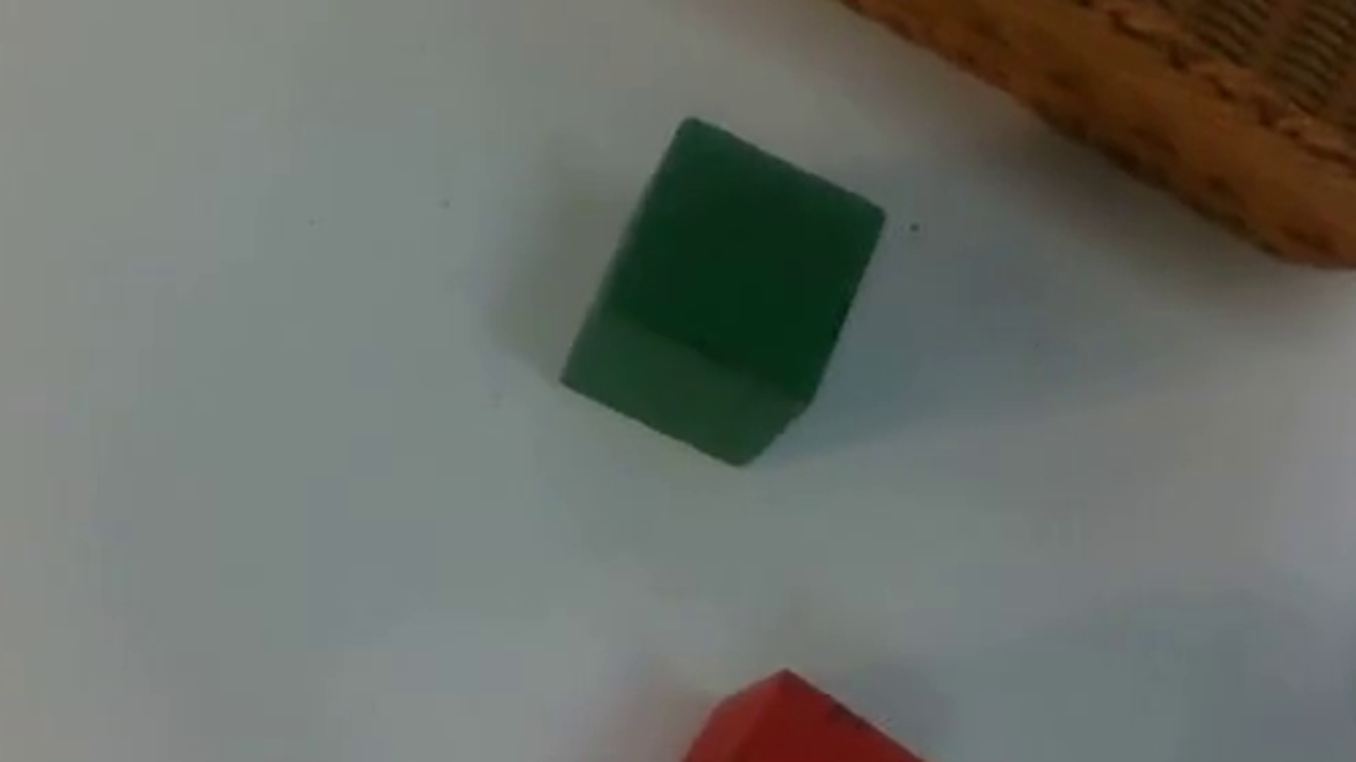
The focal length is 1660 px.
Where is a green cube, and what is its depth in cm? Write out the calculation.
Pixel: (730, 286)
Edges: (662, 432), (790, 166)
Apparent span = √((790 - 662)² + (432 - 166)²) = 295 px
Actual span ≈ 6.6 cm
Distance from the camera = focal length × actual span / apparent span = 1660 × 6.6 / 295 = 37.1 cm
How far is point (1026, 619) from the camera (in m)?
0.389
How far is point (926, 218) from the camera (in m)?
0.413
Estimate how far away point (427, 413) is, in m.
0.378
